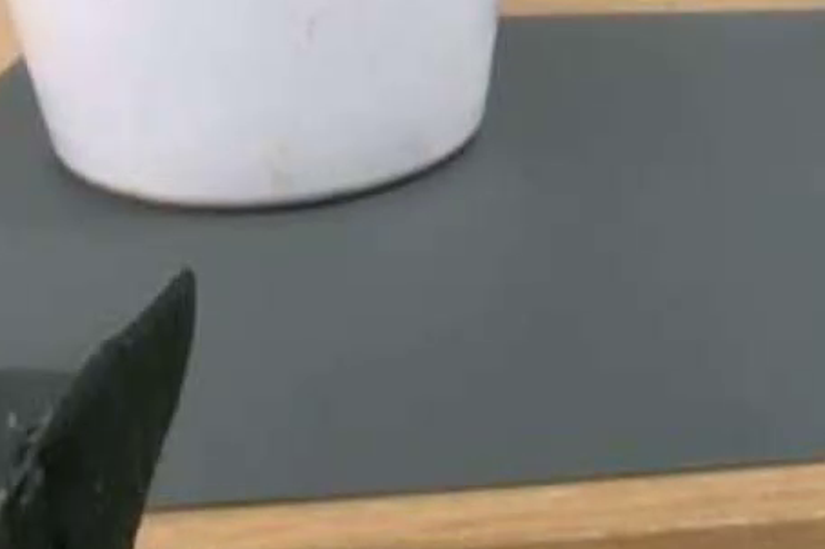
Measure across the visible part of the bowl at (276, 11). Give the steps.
Real span ≈ 18.9 cm
Edge pixels: (9, 11), (498, 11)
Apparent span = 498 - 9 = 489 px
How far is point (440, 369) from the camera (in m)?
0.262
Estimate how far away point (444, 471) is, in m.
0.230
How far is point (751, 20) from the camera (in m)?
0.574
